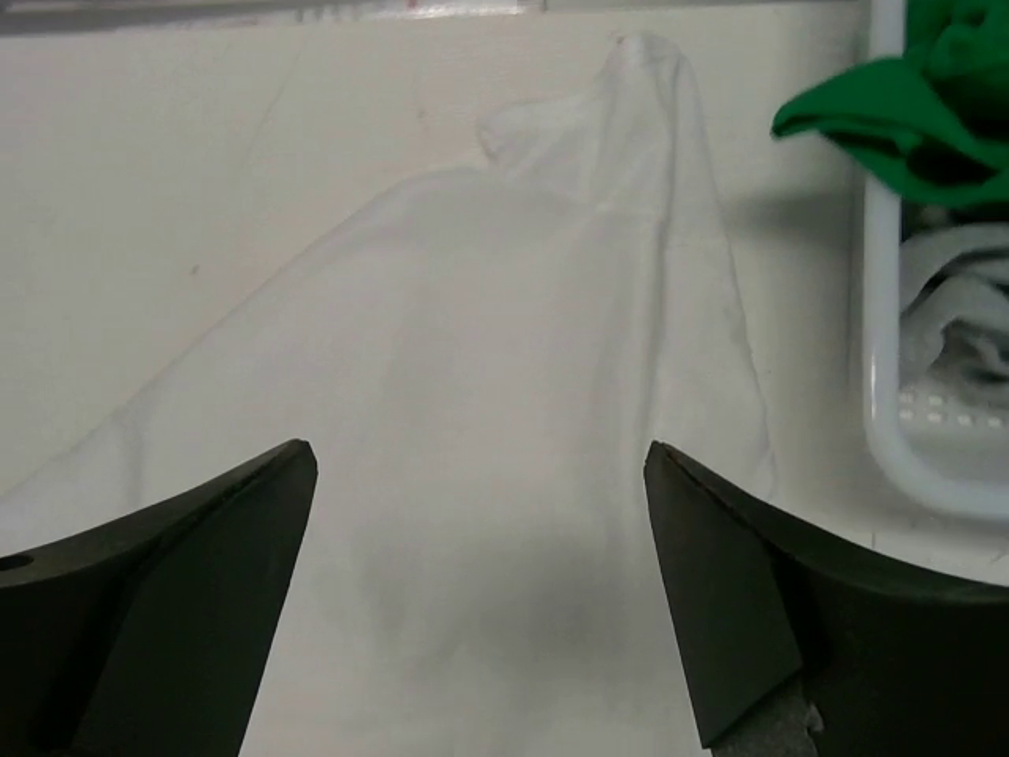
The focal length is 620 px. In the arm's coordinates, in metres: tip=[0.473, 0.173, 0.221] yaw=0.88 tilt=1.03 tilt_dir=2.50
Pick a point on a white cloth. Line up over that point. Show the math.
White cloth: pixel (481, 350)
Where the gripper would land: (523, 468)
Error right in the picture ≈ -0.024 m
Error up in the picture ≈ 0.068 m
Picture right, in the arm's axes = (cos(yaw), sin(yaw)) = (cos(0.88), sin(0.88)) = (0.637, 0.771)
Picture up, in the arm's axes = (-sin(yaw), cos(yaw)) = (-0.771, 0.637)
Move = error right · picture right + error up · picture up = -0.024 · (0.637, 0.771) + 0.068 · (-0.771, 0.637) = (-0.068, 0.025) m
New position = tip + move = (0.473, 0.173) + (-0.068, 0.025) = (0.405, 0.198) m
Distance to move = √((-0.068)² + 0.025²) = 0.072 m
Already lined up (within 0.02 m)? 0.072 ≥ 0.02, so no
